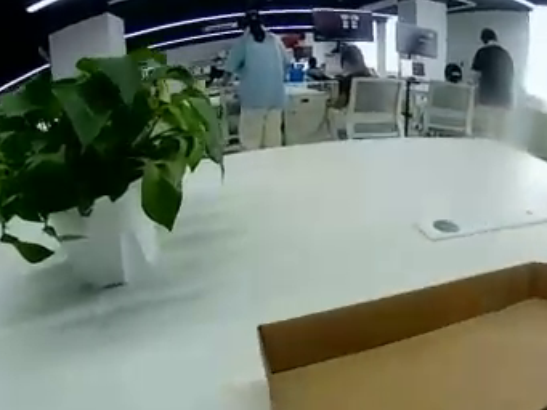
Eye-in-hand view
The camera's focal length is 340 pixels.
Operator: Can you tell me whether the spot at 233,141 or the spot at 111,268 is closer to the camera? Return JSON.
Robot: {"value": "spot at 111,268"}
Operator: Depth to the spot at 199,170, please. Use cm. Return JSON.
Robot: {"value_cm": 84.8}
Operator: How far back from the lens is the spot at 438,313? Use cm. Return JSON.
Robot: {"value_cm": 25.8}
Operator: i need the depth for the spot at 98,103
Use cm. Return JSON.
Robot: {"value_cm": 28.4}
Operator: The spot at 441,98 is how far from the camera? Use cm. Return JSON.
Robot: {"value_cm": 277.4}
